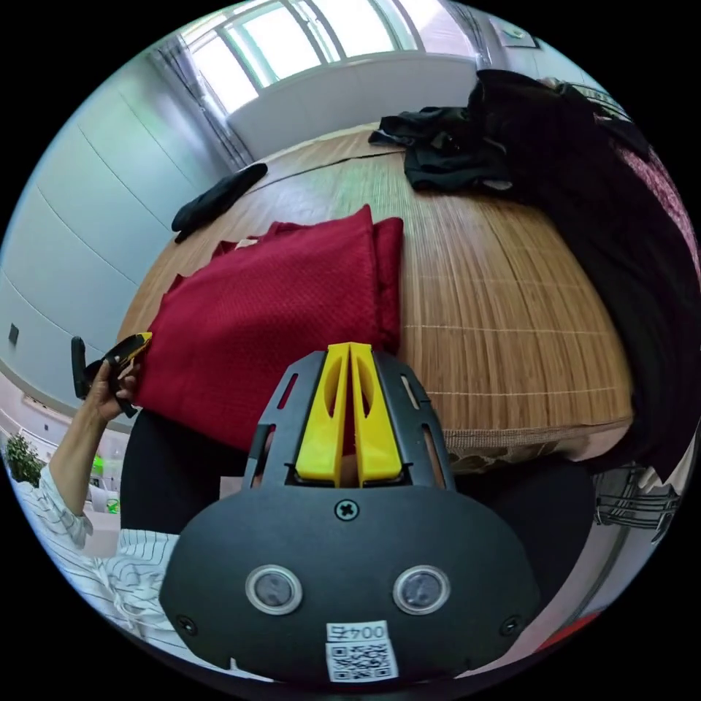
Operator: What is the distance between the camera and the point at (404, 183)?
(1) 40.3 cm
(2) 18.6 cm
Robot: 1
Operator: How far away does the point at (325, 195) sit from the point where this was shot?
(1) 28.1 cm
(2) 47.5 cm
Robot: 2
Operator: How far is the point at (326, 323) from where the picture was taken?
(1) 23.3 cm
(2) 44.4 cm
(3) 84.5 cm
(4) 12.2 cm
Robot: 1
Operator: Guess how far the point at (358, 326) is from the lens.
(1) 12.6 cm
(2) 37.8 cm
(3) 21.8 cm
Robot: 3
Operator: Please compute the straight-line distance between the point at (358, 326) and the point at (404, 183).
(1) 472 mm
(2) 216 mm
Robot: 1
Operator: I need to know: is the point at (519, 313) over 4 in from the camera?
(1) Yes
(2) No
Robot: 1
